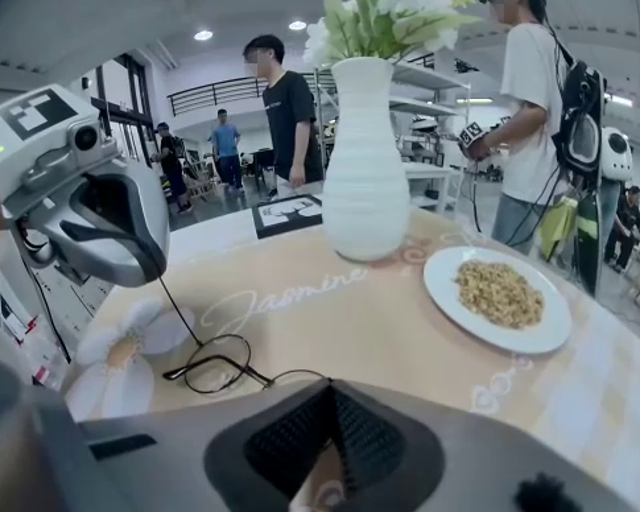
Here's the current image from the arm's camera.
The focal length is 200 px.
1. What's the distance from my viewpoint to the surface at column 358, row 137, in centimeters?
~17 cm
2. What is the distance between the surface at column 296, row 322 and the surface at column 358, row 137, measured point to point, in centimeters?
~18 cm
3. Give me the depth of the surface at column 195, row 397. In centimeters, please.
~11 cm
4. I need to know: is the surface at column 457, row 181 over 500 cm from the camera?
no
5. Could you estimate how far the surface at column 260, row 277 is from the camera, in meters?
~0.22 m
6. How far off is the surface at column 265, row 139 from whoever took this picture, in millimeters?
~4609 mm
